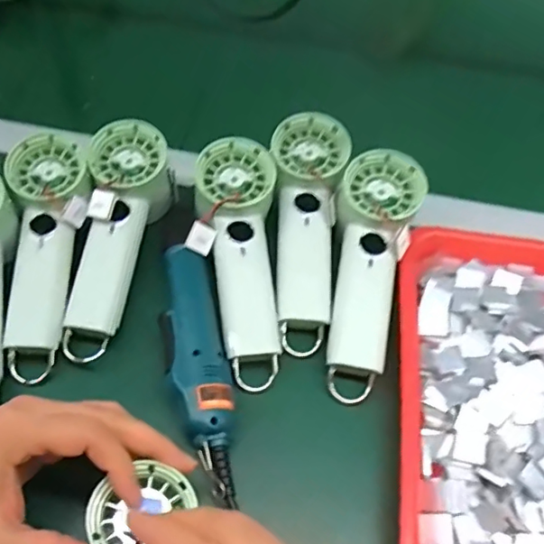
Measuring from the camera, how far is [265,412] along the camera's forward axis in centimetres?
40.5

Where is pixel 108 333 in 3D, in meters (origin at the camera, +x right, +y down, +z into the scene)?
(-0.122, 0.046, 0.405)

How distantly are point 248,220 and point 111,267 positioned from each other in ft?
0.370

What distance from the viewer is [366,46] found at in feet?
3.555

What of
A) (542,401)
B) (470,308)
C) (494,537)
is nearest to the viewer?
(494,537)

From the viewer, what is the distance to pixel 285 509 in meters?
0.378

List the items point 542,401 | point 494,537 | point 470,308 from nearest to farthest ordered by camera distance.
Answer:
point 494,537
point 542,401
point 470,308

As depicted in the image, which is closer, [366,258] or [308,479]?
[308,479]

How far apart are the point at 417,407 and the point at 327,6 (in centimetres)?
81.1

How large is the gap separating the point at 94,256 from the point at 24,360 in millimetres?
95

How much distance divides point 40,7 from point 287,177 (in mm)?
577

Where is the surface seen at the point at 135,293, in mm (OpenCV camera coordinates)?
(-106, 17, 427)

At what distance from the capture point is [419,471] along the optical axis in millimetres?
365

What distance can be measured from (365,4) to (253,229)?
75.3cm

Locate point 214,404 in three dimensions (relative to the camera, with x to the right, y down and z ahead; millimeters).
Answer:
(-38, 89, 362)

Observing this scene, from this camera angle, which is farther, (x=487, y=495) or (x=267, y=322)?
(x=267, y=322)

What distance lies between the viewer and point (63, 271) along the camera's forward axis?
1.390 feet

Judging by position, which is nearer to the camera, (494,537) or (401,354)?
(494,537)

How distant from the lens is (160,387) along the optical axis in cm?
37.9

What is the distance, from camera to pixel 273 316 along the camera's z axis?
1.382 feet

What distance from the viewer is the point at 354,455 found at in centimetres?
39.3

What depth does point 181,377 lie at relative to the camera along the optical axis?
37.1 cm

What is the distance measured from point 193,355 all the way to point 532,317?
0.264 metres
